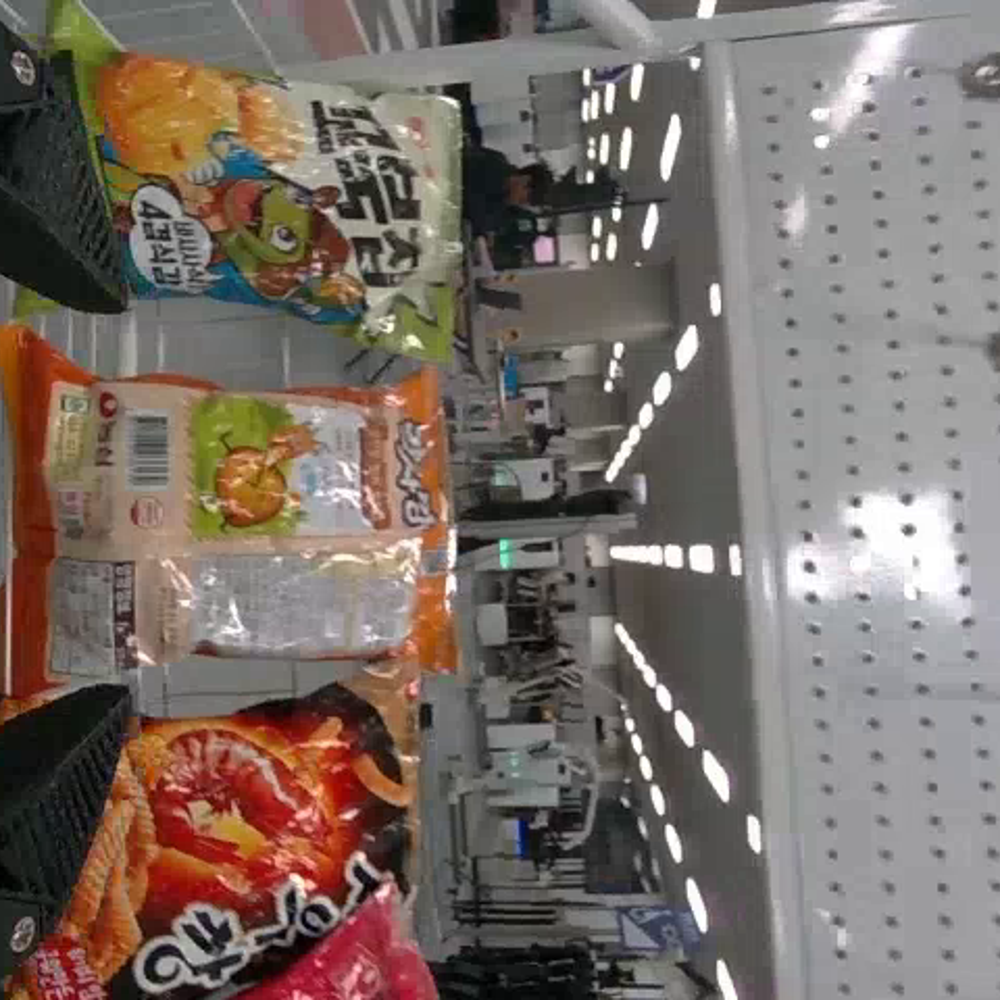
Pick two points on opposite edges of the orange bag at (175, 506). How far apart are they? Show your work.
True size ≈ 21.1 cm
Opposite edges: (14, 510), (446, 501)
Size in pixels = √((446 - 14)² + (510 - 501)²) = 432 px
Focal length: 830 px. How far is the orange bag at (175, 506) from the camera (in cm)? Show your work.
Distance from the camera = focal length × true size / size in pixels = 830 × 21.1 / 432 = 40.5 cm
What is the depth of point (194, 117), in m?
0.39
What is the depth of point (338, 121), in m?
0.44
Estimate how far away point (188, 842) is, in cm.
35.4
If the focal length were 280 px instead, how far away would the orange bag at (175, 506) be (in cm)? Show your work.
Distance from the camera = focal length × true size / size in pixels = 280 × 21.1 / 432 = 13.7 cm
